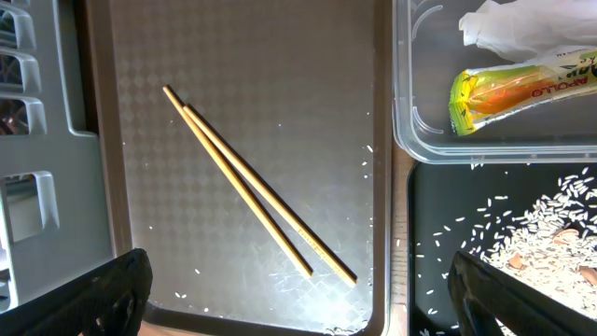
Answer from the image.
Q1. Work out how far left or right the chopsticks is from the claw. Round it.
A1. left: 4 cm

Q2. fingertips to the black tray near column 438, row 205 under 10 cm?
A2. no

Q3. Am I, at my fingertips, closer than 40 cm to the wrapper?
A3. yes

Q4. How big is the gap between the gripper tips and the brown tray near column 140, row 140? Round it.
A4. 30 cm

Q5. Going 10 cm along the direction the fingers point: short of the chopsticks still?
A5. yes

